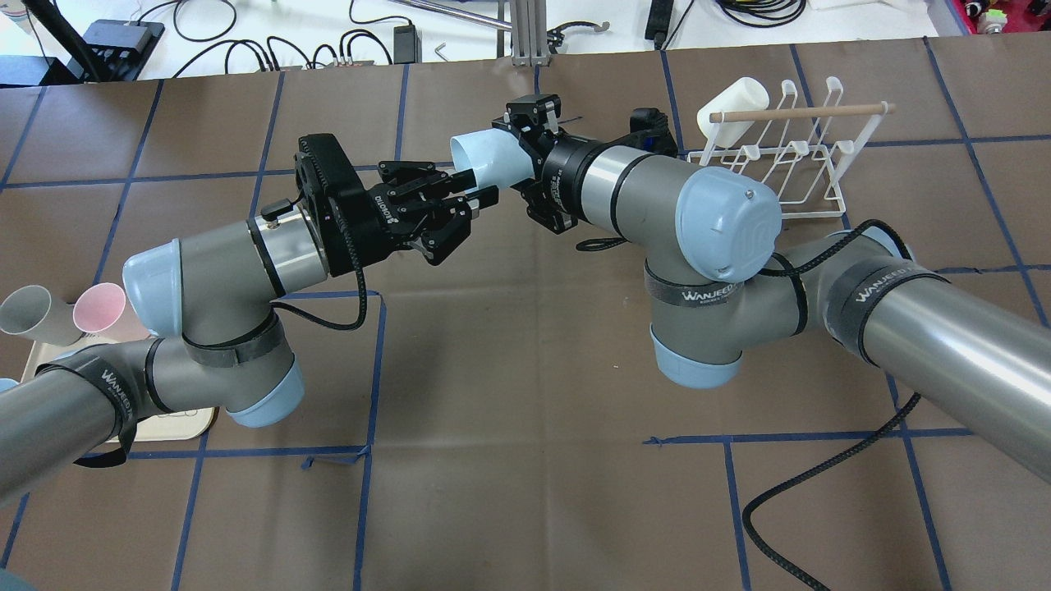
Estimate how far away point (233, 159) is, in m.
1.028
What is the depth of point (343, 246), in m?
0.515
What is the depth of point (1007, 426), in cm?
32.0
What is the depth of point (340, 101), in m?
1.069
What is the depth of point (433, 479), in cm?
77.6
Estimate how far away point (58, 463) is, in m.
0.436
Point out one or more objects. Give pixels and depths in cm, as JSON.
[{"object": "white ikea cup", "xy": [743, 93], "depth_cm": 81.7}, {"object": "aluminium frame post", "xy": [529, 17], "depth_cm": 97.1}, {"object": "black power adapter", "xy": [407, 44], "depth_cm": 120.2}, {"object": "grey cup", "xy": [29, 311], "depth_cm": 85.9}]
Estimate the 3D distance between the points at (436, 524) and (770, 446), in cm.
45.6
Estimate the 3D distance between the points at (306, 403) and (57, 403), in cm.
39.4
